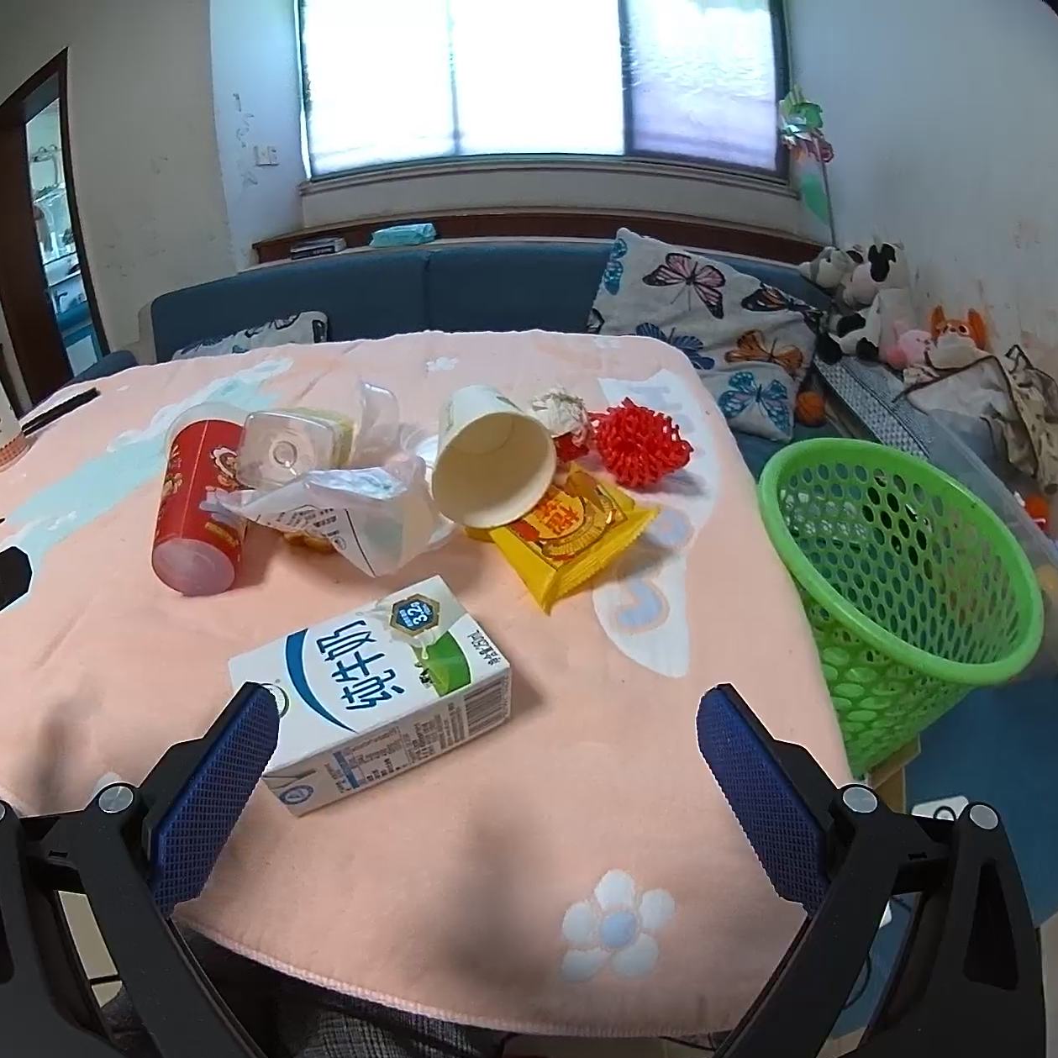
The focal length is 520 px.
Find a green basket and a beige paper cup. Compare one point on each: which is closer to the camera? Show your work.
Green basket: at (905, 573), depth ≈ 39.5 cm
Beige paper cup: at (491, 465), depth ≈ 29.9 cm
Comparison: 29.9 < 39.5
Closer: beige paper cup
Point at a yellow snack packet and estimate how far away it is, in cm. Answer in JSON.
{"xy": [565, 528], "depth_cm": 29.1}
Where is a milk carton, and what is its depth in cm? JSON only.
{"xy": [375, 681], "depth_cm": 19.4}
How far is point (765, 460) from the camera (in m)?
0.97
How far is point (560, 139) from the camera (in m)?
1.60
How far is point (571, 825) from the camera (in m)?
0.18
